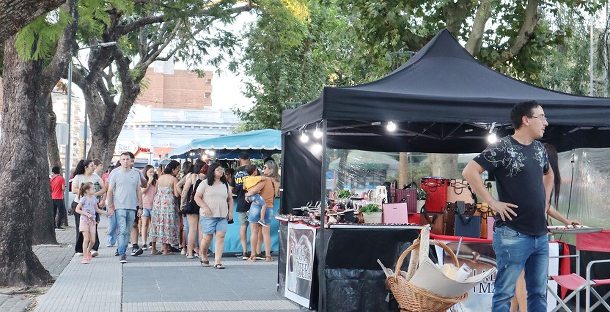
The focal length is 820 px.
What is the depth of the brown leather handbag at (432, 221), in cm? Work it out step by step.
Edge pixels: (423, 205), (444, 233)
True size ≈ 41.0 cm
Apparent size = sqrt((444 - 423)^2 + (233 - 205)^2) = 35 px
Depth = focal length * true size / apparent size = 820 * 41.0 / 35 = 960.6 cm
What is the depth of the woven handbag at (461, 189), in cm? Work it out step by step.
Edge pixels: (446, 198), (476, 198)
True size ≈ 35.5 cm
Apparent size = 476 - 446 = 30 px
Depth = focal length * true size / apparent size = 820 * 35.5 / 30 = 970.3 cm
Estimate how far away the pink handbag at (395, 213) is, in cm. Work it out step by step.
Edge pixels: (382, 213), (407, 213)
True size ≈ 27.6 cm
Apparent size = 407 - 382 = 25 px
Depth = focal length * true size / apparent size = 820 * 27.6 / 25 = 905.3 cm
